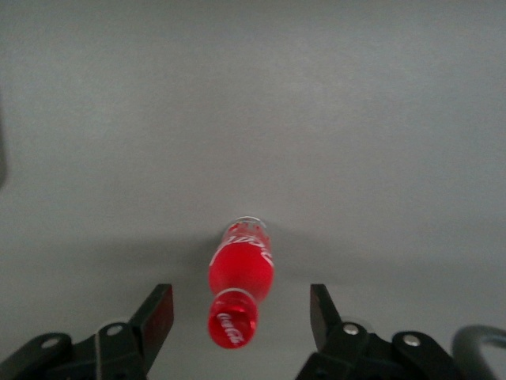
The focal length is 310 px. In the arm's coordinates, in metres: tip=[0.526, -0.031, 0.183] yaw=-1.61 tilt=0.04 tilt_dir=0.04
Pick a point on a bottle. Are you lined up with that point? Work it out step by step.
Bottle: at (241, 267)
Going straight down, the gripper lands at: (244, 256)
Gap right in the image ≈ -0.001 m
Gap up in the image ≈ -0.004 m
Image right, in the arm's axes = (cos(yaw), sin(yaw)) = (cos(-1.61), sin(-1.61)) = (-0.039, -0.999)
Image up, in the arm's axes = (-sin(yaw), cos(yaw)) = (0.999, -0.039)
Move = gap right × image right + gap up × image up = -0.001 × (-0.039, -0.999) + (-0.004) × (0.999, -0.039) = (-0.004, 0.001) m
New position = tip + move = (0.526, -0.031) + (-0.004, 0.001) = (0.522, -0.030) m
Length of the move = √((-0.004)² + 0.001²) = 0.004 m
Lined up (within 0.02 m)? 0.004 < 0.02, so yes
